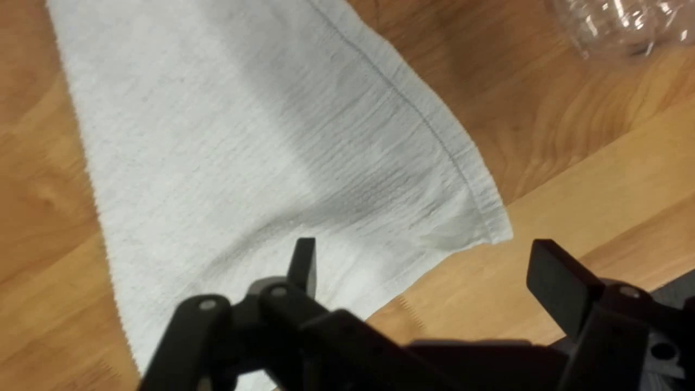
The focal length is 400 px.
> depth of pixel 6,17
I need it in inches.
8.3 in
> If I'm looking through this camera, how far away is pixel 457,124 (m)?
0.254 m
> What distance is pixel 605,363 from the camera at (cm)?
8.1 cm
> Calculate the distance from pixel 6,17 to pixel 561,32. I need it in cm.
31.1 cm
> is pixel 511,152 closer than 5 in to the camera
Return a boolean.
false
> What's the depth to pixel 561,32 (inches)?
9.6 in
